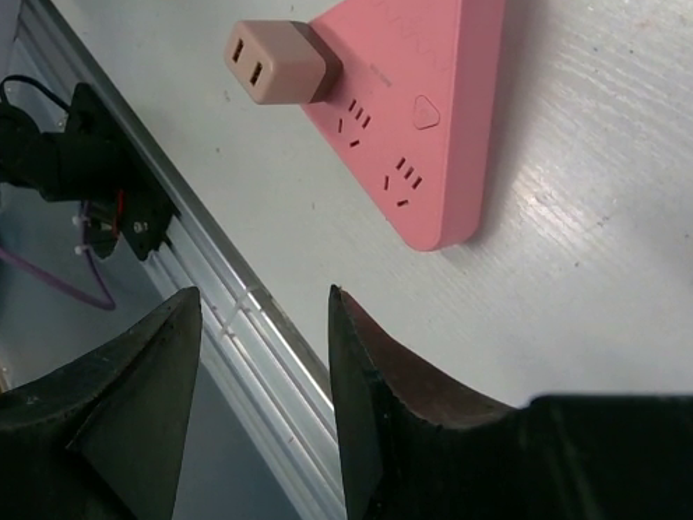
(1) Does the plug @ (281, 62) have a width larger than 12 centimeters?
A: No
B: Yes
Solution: A: No
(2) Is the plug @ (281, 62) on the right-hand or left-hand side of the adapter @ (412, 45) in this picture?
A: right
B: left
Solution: B: left
